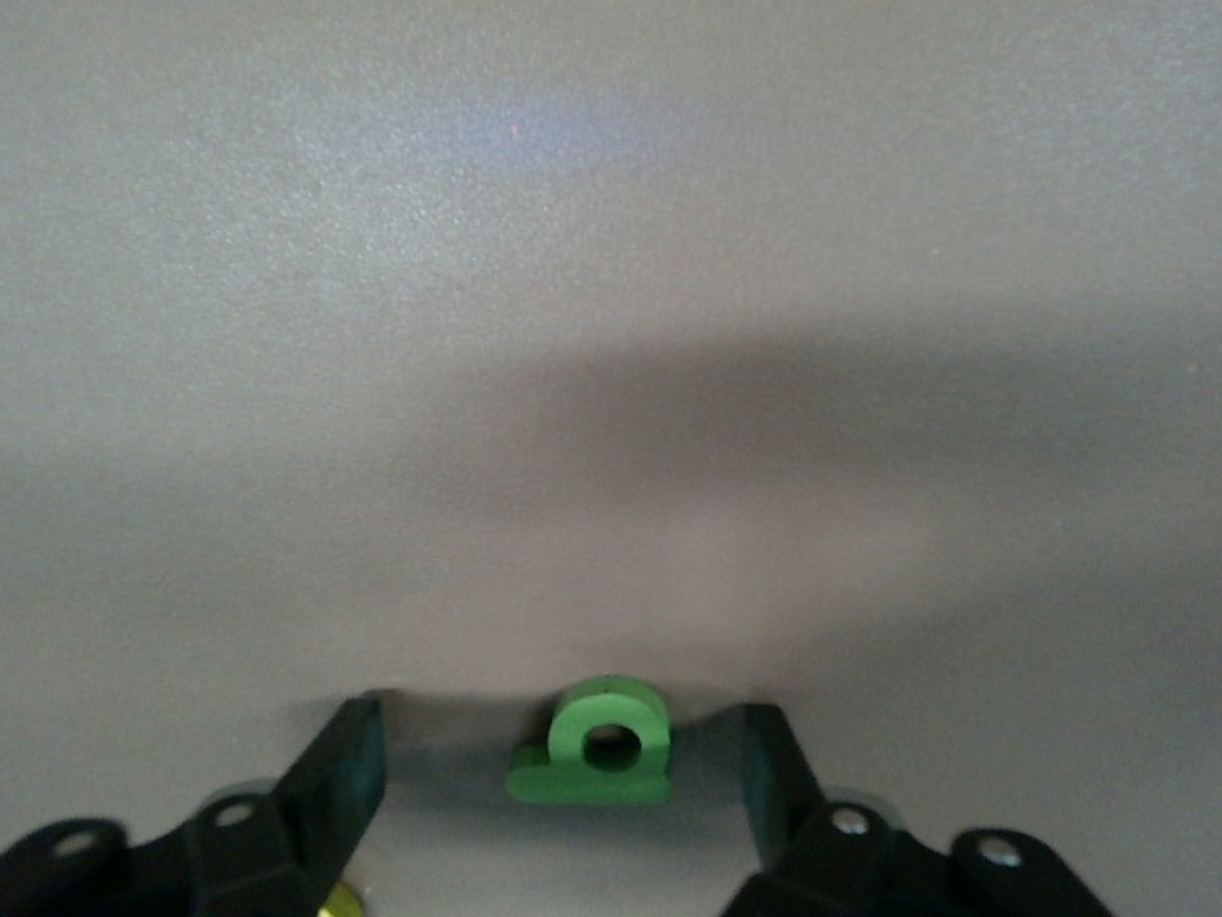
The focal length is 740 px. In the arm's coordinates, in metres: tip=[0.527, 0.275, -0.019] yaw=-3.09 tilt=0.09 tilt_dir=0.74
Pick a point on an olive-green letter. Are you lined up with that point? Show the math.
Olive-green letter: at (608, 747)
Where the gripper would land: (567, 730)
Offset right in the picture ≈ 0.010 m
Offset up in the picture ≈ 0.004 m
Picture right, in the arm's axes = (cos(yaw), sin(yaw)) = (cos(-3.09), sin(-3.09)) = (-0.999, -0.052)
Picture up, in the arm's axes = (-sin(yaw), cos(yaw)) = (0.052, -0.999)
Move = offset right × picture right + offset up × picture up = 0.010 × (-0.999, -0.052) + 0.004 × (0.052, -0.999) = (-0.010, -0.005) m
Goal = tip + move = (0.527, 0.275) + (-0.010, -0.005) = (0.517, 0.270) m
Distance to move = √((-0.010)² + (-0.005)²) = 0.011 m
Lined up (within 0.02 m)? 0.011 < 0.02, so yes
